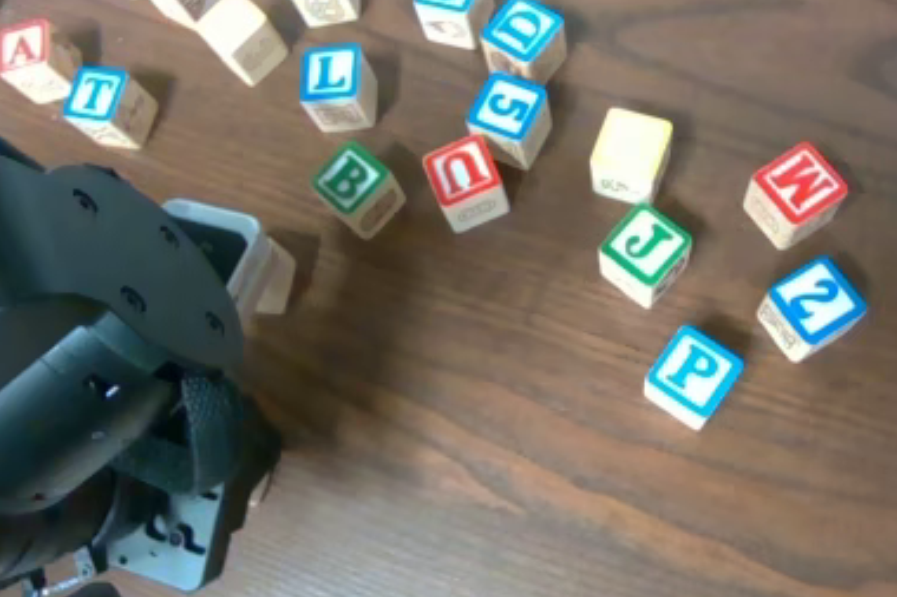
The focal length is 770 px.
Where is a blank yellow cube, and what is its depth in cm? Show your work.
Location: (631, 154)
Endpoints: (619, 200), (641, 113)
Size in the image = √((641 - 619)² + (200 - 113)²) = 90 px
Physical size ≈ 4.0 cm
Depth = focal length · physical size / size in the image = 770 · 4.0 / 90 = 34.2 cm
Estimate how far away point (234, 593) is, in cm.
35.4
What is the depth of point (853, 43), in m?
0.373
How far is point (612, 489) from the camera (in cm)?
33.9
